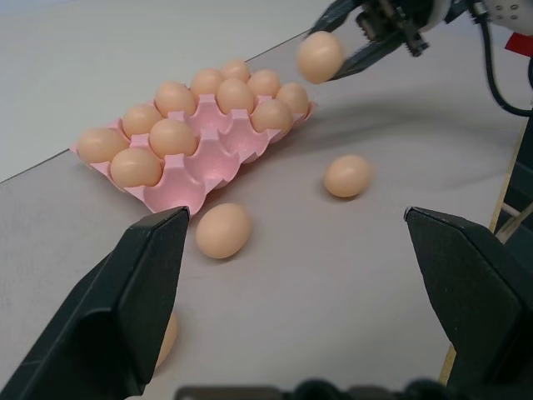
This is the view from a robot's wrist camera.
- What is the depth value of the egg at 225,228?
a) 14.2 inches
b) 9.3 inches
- b) 9.3 inches
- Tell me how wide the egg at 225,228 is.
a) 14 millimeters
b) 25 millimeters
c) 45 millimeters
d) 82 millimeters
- c) 45 millimeters
